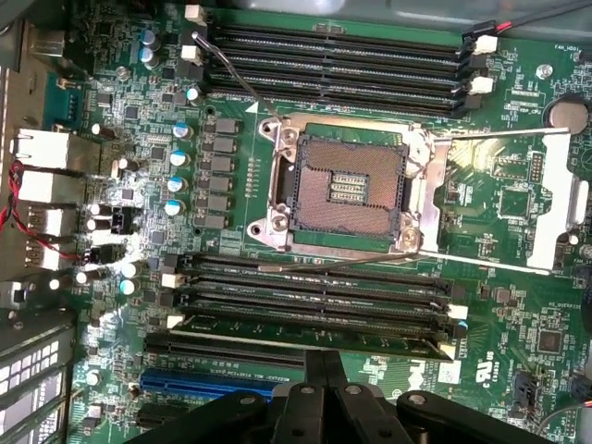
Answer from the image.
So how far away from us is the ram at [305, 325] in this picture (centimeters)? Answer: The camera is 19.8 cm from the ram at [305, 325].
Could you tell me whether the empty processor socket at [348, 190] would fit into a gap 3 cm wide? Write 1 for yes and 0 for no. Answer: 0
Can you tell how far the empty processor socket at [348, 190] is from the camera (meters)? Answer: That's 0.199 m.
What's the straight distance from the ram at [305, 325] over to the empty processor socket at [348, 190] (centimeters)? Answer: Somewhere around 7.7 cm.
